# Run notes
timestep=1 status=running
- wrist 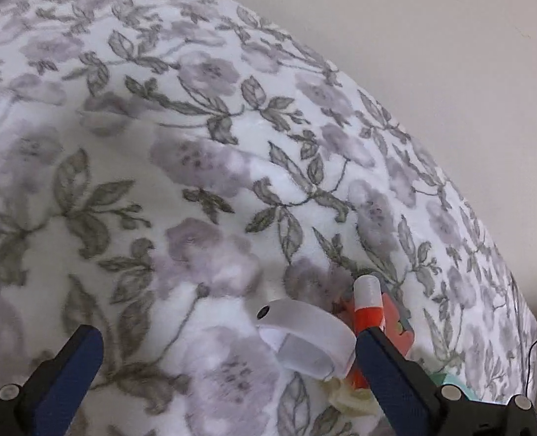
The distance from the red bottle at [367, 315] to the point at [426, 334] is 122 millimeters.
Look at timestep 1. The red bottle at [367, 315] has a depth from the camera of 176 millimeters.
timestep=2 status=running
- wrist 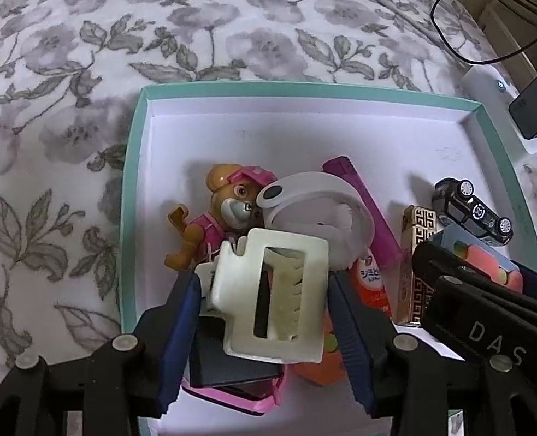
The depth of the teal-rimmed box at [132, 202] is 180 millimeters.
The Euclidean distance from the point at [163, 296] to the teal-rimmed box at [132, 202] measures 57 millimeters.
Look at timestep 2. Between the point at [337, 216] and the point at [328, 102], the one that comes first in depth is the point at [337, 216].
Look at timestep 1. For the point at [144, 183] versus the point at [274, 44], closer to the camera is the point at [144, 183].
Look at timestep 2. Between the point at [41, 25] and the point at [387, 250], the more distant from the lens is the point at [41, 25].
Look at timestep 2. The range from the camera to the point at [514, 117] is 259 millimeters.
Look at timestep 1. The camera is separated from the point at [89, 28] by 241 millimeters.
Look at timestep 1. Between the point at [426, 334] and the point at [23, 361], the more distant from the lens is the point at [426, 334].
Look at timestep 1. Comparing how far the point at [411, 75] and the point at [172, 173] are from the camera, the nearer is the point at [172, 173].
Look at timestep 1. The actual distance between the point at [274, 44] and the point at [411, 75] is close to 188 millimeters.
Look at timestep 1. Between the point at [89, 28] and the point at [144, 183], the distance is 222 millimeters.
